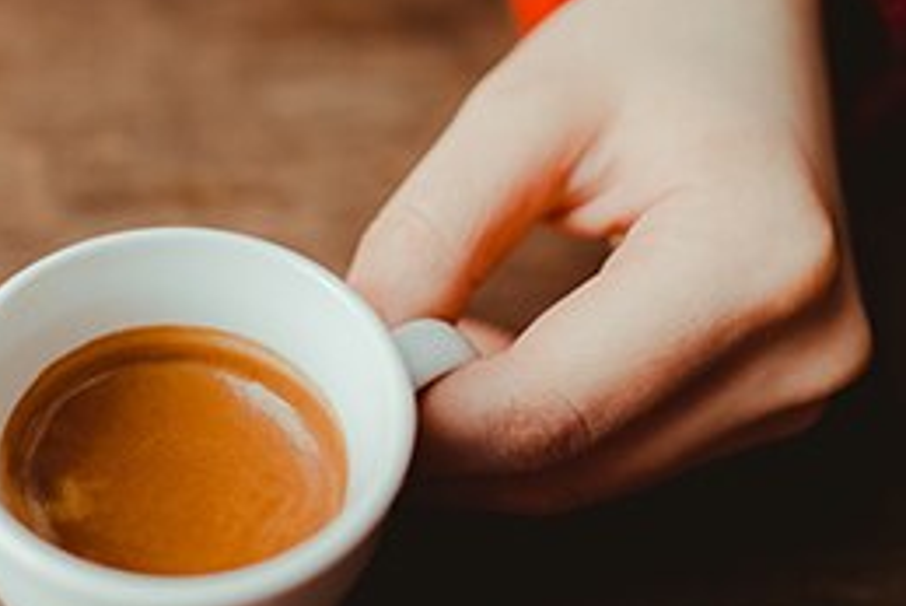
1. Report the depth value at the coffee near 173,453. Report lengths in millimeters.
Roughly 363 millimeters.
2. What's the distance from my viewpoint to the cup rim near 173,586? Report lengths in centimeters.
It's about 31.6 centimeters away.
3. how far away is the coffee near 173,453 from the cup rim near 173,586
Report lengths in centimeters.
Around 5.0 centimeters.
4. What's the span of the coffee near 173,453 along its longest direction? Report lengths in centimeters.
My estimate is 5.3 centimeters.
